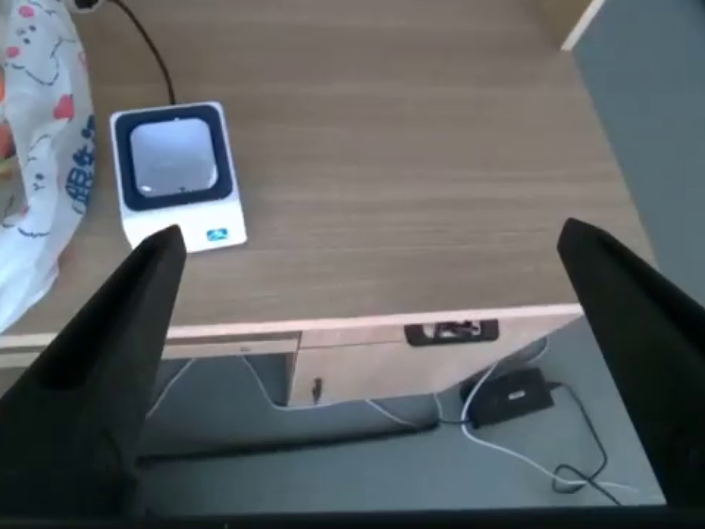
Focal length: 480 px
[request] Which one is deeper in the image, the wooden counter located at (453,191) or the power brick located at (508,397)? Reply in plain English.
[reply] I'd go with the power brick.
[request] Which one is deeper in the image, the black drawer handle located at (460,331) or the barcode scanner located at (176,168)? Reply in plain English.
[reply] I'd go with the black drawer handle.
[request] Which one is deeper in the image, the spot at (522,312) or the spot at (72,140)? Reply in plain English.
[reply] I'd go with the spot at (522,312).
[request] Which one is deeper in the image, the spot at (367,409) or the spot at (702,243)? Reply in plain English.
[reply] I'd go with the spot at (702,243).
